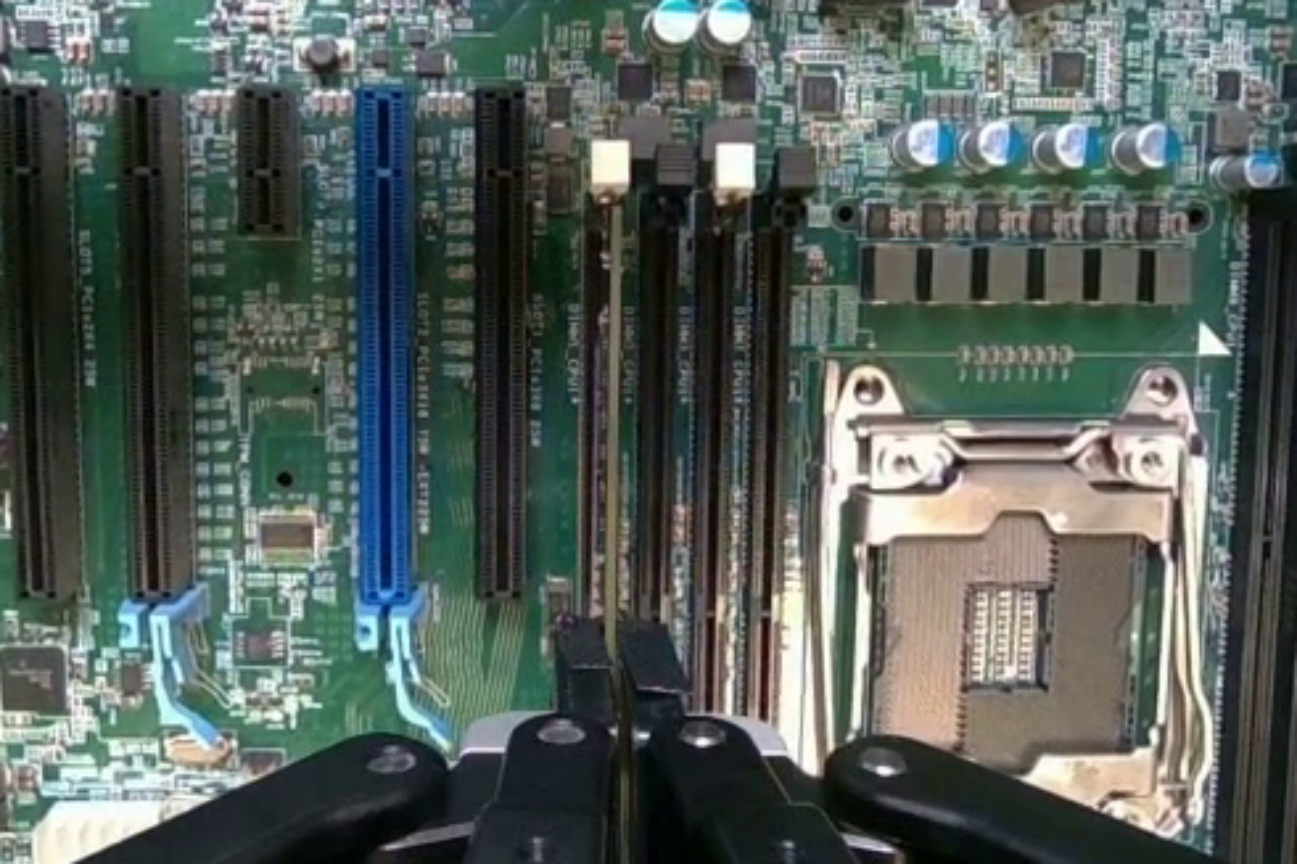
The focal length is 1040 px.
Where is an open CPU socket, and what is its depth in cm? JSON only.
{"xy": [1010, 611], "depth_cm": 19.5}
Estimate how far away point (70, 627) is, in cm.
19.2
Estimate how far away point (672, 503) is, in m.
0.192
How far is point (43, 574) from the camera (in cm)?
18.3
